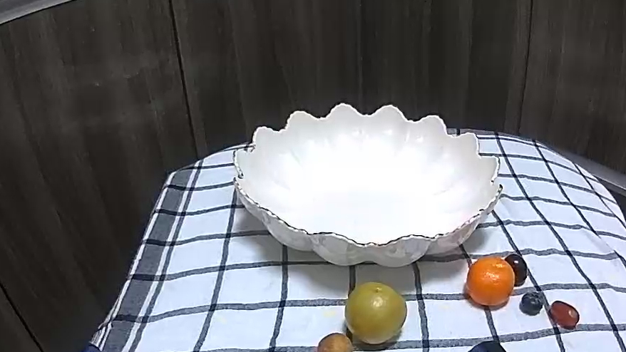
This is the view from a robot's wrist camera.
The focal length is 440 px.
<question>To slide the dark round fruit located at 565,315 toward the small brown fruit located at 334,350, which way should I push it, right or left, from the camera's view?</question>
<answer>left</answer>
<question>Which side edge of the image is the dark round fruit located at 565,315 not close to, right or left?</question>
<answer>left</answer>
